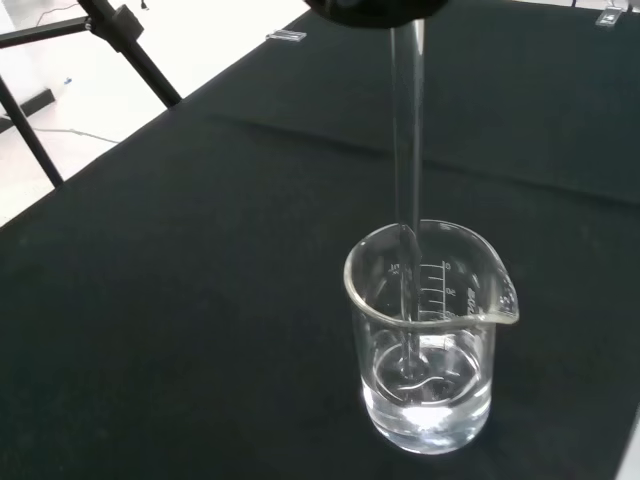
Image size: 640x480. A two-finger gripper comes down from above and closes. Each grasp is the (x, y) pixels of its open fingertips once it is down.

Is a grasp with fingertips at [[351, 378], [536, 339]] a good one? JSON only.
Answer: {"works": true}

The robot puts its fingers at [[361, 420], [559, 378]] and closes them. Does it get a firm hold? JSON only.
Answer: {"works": false, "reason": "slips"}

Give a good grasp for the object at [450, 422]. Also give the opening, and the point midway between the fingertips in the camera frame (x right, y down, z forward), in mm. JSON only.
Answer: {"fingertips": [[339, 279], [518, 289]], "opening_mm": 84, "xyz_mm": [49, 21, 294]}

